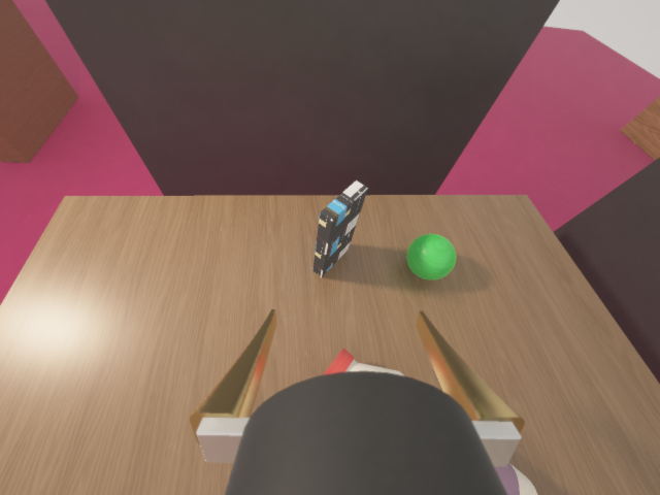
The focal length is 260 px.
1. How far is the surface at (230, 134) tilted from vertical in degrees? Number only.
0
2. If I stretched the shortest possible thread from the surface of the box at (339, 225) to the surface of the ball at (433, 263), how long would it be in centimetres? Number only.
7
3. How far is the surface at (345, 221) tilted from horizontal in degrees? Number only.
90
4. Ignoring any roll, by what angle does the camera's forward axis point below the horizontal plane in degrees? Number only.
57
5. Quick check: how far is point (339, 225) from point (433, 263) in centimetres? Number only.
12
